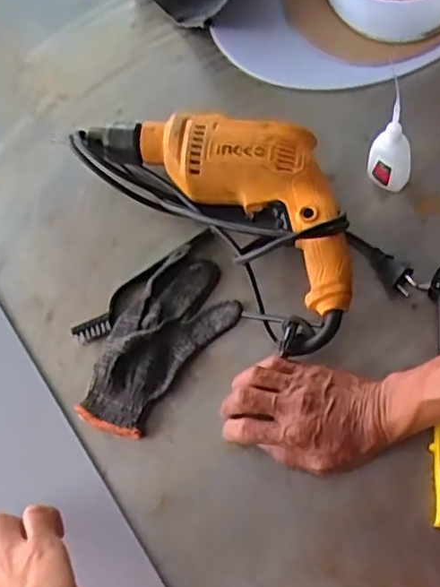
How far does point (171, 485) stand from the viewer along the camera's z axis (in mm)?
561

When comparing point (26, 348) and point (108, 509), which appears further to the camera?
point (26, 348)

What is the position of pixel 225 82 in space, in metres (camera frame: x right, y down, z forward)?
(0.010, -0.235, 0.743)

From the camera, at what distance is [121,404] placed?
59.5cm

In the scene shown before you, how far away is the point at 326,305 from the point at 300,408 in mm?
97

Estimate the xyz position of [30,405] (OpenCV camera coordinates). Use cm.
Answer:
(-17.0, 10.5, 61.9)

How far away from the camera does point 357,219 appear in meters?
0.632

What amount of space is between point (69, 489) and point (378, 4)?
566 mm

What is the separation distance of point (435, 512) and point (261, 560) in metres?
0.153

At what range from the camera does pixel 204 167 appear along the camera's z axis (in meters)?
0.621

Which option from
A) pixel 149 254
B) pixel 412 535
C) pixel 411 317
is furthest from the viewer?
pixel 149 254

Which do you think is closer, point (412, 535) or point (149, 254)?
point (412, 535)

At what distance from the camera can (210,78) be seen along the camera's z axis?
29.72 inches

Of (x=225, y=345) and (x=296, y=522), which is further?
(x=225, y=345)

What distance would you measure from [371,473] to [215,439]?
0.141m

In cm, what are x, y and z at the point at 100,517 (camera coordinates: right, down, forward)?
(-10.0, 19.4, 56.4)

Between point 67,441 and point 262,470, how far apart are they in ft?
0.581

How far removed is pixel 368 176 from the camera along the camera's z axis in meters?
0.653

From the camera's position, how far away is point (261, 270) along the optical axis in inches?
25.25

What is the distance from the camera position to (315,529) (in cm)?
53.7

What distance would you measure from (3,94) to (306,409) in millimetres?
498

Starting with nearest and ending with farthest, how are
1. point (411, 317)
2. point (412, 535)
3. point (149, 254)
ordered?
point (412, 535) < point (411, 317) < point (149, 254)

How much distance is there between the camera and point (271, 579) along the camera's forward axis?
20.64 inches
